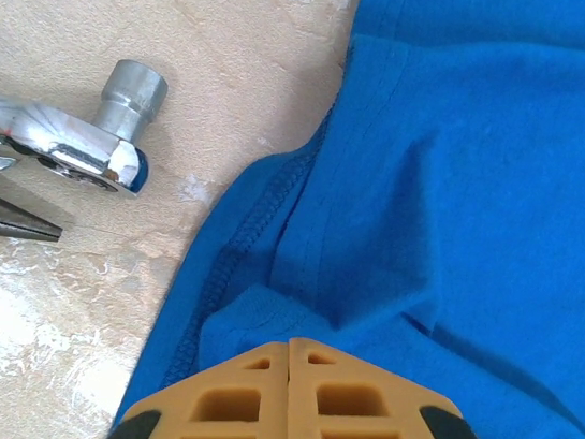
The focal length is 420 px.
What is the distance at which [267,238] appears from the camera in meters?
0.150

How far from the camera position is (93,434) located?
0.455 feet

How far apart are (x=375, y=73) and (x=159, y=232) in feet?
0.314

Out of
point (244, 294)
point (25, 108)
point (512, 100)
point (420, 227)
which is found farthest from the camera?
point (512, 100)

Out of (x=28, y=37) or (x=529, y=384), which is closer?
(x=28, y=37)

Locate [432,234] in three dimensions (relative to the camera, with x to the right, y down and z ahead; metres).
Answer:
(0.052, 0.006, 0.157)

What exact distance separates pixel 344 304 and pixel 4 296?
11.1 cm

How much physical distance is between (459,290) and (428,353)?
32mm

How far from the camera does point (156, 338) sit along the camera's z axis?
142 millimetres

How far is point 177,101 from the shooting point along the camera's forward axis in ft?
0.452

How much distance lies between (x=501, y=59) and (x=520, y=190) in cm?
5.7

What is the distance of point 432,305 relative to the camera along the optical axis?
0.519 ft

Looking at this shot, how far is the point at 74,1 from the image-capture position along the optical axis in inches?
4.91

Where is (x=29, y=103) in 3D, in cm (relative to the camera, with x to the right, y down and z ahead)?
(-6.9, -3.0, 10.6)

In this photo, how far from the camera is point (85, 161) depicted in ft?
0.356

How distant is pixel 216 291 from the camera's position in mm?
146

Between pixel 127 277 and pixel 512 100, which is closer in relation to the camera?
pixel 127 277

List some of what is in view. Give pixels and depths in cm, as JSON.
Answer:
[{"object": "chrome fitting", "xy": [105, 140], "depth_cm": 11.0}]
